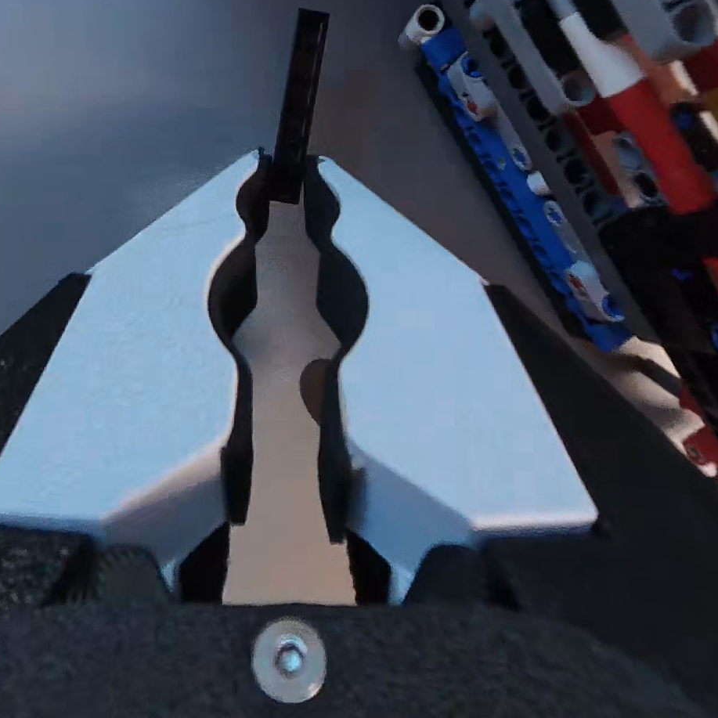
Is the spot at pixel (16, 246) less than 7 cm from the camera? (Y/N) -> N
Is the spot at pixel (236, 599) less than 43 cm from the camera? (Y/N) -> Y
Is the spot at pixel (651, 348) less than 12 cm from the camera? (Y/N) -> N
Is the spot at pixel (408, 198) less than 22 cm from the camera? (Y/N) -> Y
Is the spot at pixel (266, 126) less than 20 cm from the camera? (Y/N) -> Y
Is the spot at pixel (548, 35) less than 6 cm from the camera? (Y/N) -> N
